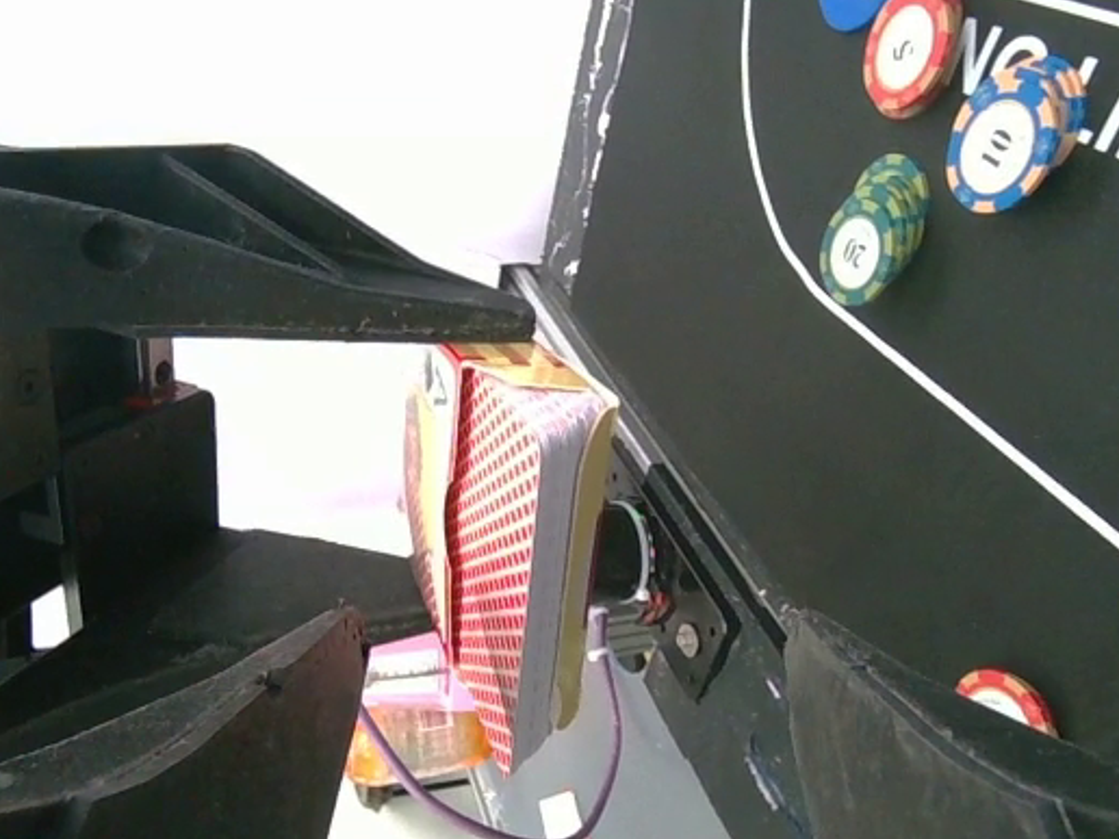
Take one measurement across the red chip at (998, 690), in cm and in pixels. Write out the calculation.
Physical size ≈ 3.0 cm
Edges: (966, 674), (1050, 716)
Size in the image = √((1050 − 966)² + (716 − 674)²) = 94 px
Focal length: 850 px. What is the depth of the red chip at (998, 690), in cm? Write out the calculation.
Depth = focal length × physical size / size in the image = 850 × 3.0 / 94 = 27.1 cm
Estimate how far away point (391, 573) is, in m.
0.211
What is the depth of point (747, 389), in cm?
43.4
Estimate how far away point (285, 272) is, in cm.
14.8
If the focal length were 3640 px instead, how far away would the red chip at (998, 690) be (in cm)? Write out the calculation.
Depth = focal length × physical size / size in the image = 3640 × 3.0 / 94 = 116.2 cm
